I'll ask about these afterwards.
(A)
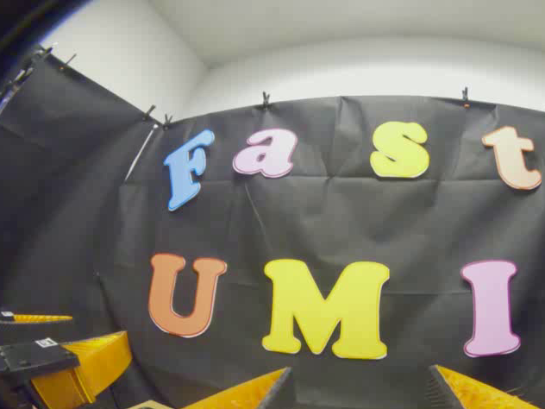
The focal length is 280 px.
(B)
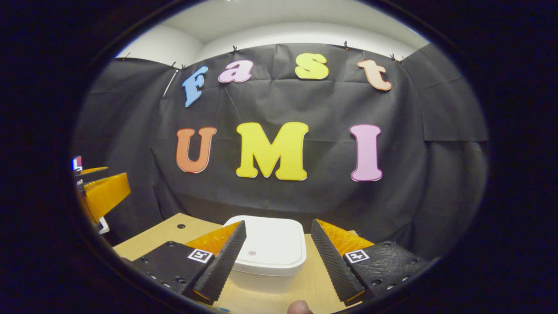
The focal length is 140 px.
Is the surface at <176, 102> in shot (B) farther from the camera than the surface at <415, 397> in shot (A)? Yes.
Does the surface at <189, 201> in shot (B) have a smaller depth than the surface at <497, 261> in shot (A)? No.
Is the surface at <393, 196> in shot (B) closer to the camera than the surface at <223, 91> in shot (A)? Yes.
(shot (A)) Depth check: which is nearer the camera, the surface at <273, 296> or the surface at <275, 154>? The surface at <273, 296>.
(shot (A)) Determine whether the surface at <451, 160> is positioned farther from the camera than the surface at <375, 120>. No.
